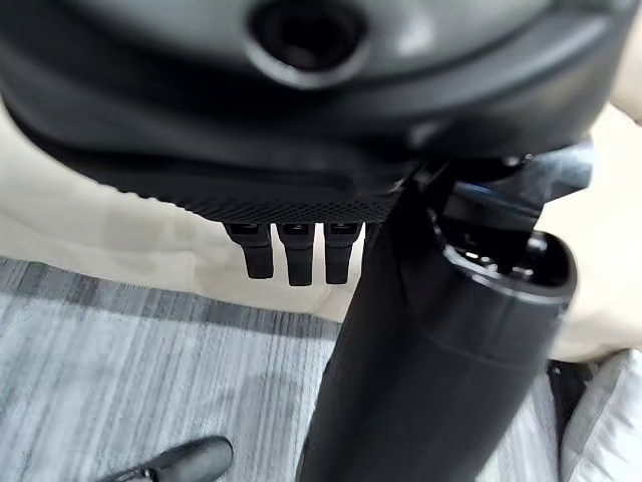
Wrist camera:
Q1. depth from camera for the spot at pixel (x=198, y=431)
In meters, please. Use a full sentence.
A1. The distance between the lens and the spot at pixel (x=198, y=431) is 0.553 meters.

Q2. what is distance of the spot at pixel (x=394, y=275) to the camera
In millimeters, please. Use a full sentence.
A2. The estimated depth of the spot at pixel (x=394, y=275) from the camera is 74 millimeters.

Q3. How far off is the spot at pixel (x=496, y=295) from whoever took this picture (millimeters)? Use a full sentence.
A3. The distance between the lens and the spot at pixel (x=496, y=295) is 60 millimeters.

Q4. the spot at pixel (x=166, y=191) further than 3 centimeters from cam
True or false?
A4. true

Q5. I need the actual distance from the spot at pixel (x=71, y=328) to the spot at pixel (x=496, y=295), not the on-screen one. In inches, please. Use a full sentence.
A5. The 3D distance between the spot at pixel (x=71, y=328) and the spot at pixel (x=496, y=295) comes to 27.1 inches.

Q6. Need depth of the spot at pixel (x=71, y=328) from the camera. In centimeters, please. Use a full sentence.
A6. Measured from the camera, the spot at pixel (x=71, y=328) is 52.6 centimeters away.

